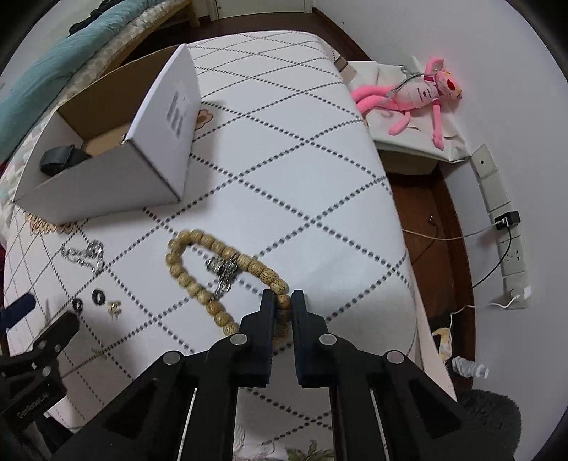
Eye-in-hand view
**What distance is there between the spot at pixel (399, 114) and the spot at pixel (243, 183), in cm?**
Around 62.9 centimetres, point to point.

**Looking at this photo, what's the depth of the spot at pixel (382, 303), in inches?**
Roughly 5.0 inches from the viewpoint.

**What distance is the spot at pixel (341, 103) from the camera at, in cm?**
Depth: 17.3 centimetres.

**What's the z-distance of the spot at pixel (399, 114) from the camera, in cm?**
That's 51.2 centimetres.

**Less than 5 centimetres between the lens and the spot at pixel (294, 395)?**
No.

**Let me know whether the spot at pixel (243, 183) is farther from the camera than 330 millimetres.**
No.

